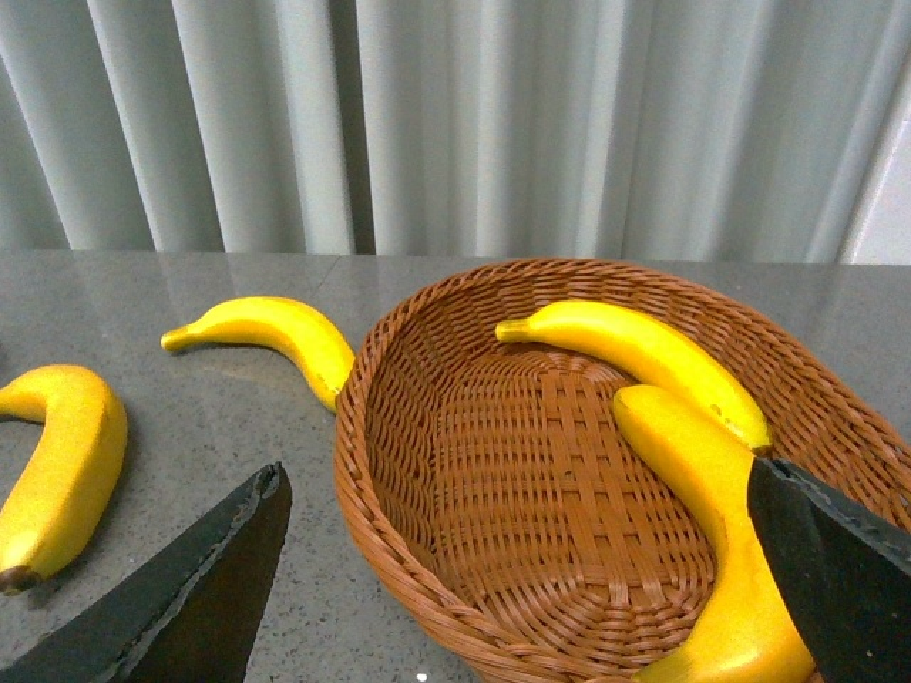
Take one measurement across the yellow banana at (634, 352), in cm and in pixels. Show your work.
Actual span: about 16.0 cm
Edge pixels: (537, 311), (758, 406)
Span in the image = sqrt((758 - 537)^2 + (406 - 311)^2) = 241 px
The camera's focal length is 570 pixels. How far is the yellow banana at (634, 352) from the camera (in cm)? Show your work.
Distance from the camera = focal length * actual span / span in the image = 570 * 16.0 / 241 = 37.8 cm
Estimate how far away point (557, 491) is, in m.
0.30
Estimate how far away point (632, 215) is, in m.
0.64
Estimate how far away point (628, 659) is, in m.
0.22
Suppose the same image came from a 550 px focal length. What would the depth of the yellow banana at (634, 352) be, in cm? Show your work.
Distance from the camera = focal length * actual span / span in the image = 550 * 16.0 / 241 = 36.5 cm
